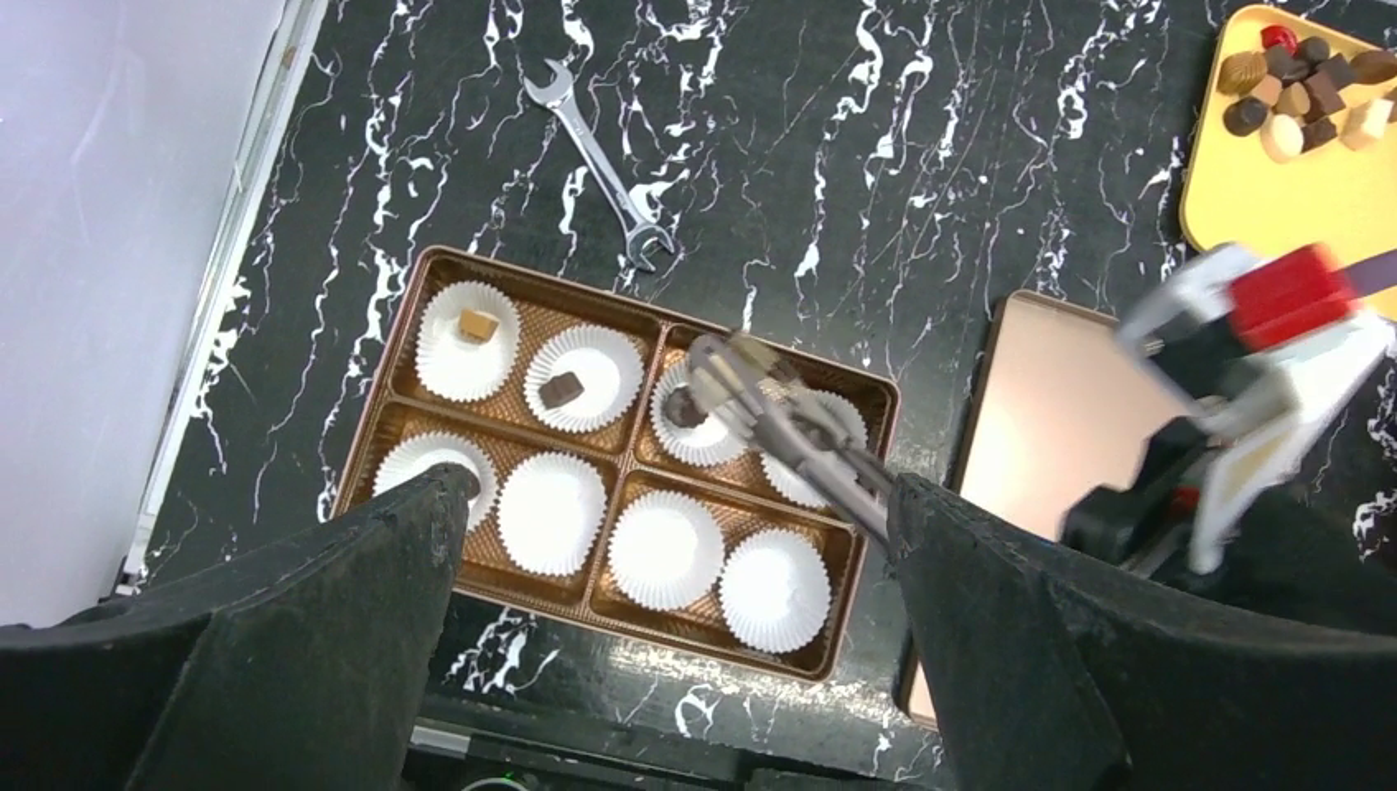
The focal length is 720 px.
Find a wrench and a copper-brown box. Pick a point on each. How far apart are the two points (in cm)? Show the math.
Wrench: at (648, 234), depth ~ 51.1 cm
Copper-brown box: at (555, 304), depth ~ 47.8 cm
Offset in the image plane ~ 8.1 cm
Depth offset = 51.1 - 47.8 = 3.3 cm
Total distance = sqrt(offset in the image plane**2 + depth offset**2) = sqrt(8.1**2 + 3.3**2) = 8.7 cm
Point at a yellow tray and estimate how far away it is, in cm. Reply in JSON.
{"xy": [1264, 205], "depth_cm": 56.3}
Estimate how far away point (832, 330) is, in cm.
51.9
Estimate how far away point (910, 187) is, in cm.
53.7
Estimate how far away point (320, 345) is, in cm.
48.2
